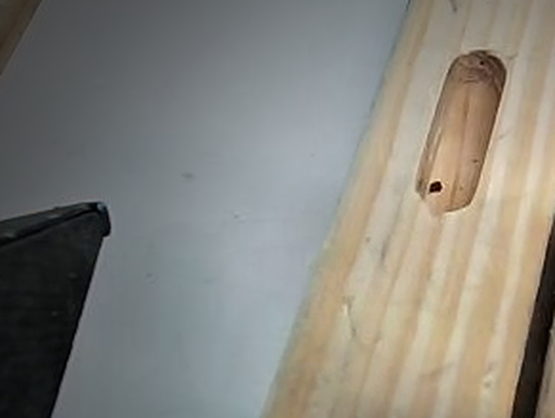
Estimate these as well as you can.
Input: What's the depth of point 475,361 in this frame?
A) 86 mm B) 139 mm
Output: A
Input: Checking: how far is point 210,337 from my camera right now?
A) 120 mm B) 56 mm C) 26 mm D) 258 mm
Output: A
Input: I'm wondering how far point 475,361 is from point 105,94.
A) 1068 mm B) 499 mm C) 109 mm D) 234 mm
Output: C
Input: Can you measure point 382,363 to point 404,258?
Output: 17 mm
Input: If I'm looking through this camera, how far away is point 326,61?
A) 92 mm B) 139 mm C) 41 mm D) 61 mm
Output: B
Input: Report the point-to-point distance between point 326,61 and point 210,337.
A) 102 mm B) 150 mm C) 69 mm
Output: C
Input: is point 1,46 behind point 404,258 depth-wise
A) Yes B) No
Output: A
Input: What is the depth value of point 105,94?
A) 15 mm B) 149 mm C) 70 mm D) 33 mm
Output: B
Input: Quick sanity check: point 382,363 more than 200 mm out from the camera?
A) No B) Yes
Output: A
